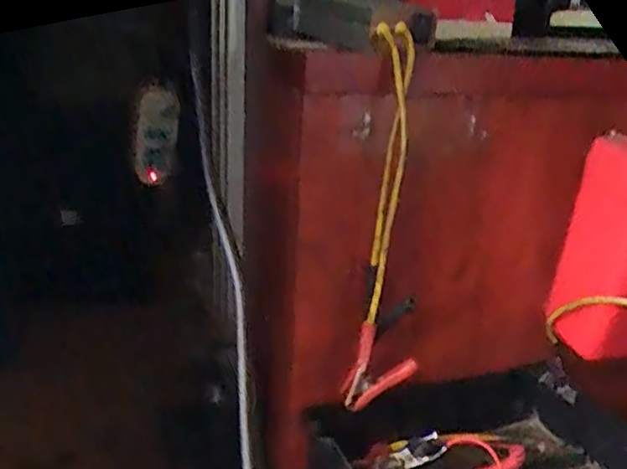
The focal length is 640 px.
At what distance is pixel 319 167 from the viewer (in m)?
0.59

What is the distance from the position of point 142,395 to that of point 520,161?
815 mm

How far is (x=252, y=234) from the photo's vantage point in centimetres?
85.5

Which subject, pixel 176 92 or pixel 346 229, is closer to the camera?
pixel 346 229

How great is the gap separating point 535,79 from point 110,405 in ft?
3.02

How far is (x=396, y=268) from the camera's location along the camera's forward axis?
2.142 feet

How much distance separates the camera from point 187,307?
126.2 centimetres

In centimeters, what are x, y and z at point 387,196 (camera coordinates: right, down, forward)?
(7.1, -3.7, 61.5)

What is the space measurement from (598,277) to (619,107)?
19.9 cm

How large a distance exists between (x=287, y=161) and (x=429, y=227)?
0.690ft

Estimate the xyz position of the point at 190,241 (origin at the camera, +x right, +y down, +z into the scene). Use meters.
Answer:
(-0.244, 0.014, 1.268)

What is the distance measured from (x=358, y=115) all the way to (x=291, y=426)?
340 millimetres

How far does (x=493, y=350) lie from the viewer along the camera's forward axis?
76.0 cm

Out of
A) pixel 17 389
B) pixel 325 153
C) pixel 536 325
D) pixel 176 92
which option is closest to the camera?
pixel 325 153

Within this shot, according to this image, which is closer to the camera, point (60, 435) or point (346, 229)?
point (346, 229)

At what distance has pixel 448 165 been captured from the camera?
63.8 cm

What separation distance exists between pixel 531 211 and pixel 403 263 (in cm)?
17.1

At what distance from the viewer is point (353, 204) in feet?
2.04

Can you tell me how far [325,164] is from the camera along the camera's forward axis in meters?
0.60

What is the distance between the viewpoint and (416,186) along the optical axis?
2.032ft

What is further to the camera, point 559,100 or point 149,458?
point 149,458

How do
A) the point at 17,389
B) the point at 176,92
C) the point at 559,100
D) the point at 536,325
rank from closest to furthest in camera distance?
the point at 559,100 < the point at 536,325 < the point at 176,92 < the point at 17,389

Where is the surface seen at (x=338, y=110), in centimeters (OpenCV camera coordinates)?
(2.3, -11.6, 59.7)
